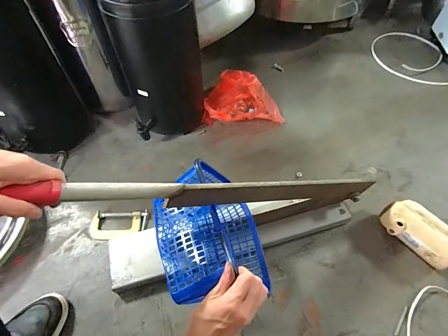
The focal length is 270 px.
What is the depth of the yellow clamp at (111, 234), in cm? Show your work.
Opposite edges: (89, 225), (146, 224)
Physical size ≈ 14.8 cm
Size in pixels = √((146 − 89)² + (225 − 224)²) = 57 px
Depth = focal length × physical size / size in pixels = 270 × 14.8 / 57 = 70.1 cm
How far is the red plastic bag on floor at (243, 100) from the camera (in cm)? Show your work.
Opposite edges: (203, 119), (284, 119)
Physical size ≈ 27.6 cm
Size in pixels = 284 − 203 = 81 px
Depth = focal length × physical size / size in pixels = 270 × 27.6 / 81 = 92.0 cm
